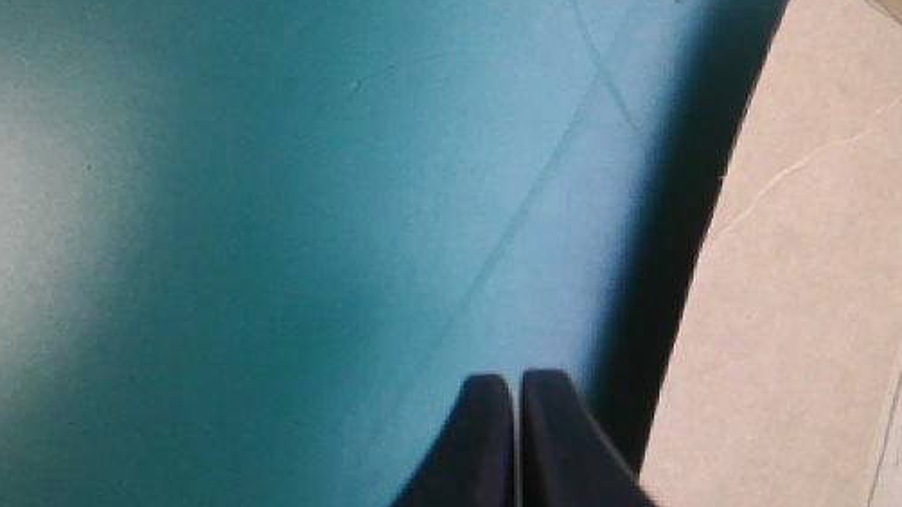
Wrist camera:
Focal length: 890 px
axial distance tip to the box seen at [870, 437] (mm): 150
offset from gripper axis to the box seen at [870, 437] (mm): right by 121, then down by 106
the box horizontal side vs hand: right
